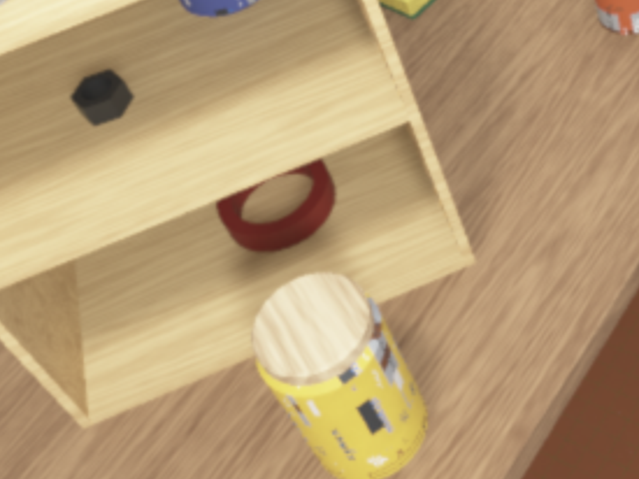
Find the depth of pixel (412, 19). Use inches. Answer in a sentence.
Answer: I'd say 45.8 inches.
Tell me the distance from the viewpoint to the nut near (103, 96). Use inches. Tell me briefly.
Answer: Estimated at 35.3 inches.
Any idea how far the nut near (103, 96) is from pixel (254, 277)? Use inches. Tell me briefly.
Answer: Around 8.2 inches, point to point.
What's the distance to pixel (219, 440) from the camera position? Use inches. Tell me briefly.
Answer: About 36.2 inches.
From the viewpoint of this shot, is pixel (354, 61) under 20 inches away?
Answer: No
At what distance from the camera does pixel (77, 268) appear? Use inches. Tell me briefly.
Answer: Looks like 42.5 inches.
For this image, determine the depth of pixel (377, 324). Use inches. Answer in a sentence.
Answer: I'd say 30.4 inches.
Checking: how far is pixel (412, 19) from pixel (354, 61)? Use inches. Tell me briefly.
Answer: About 12.7 inches.
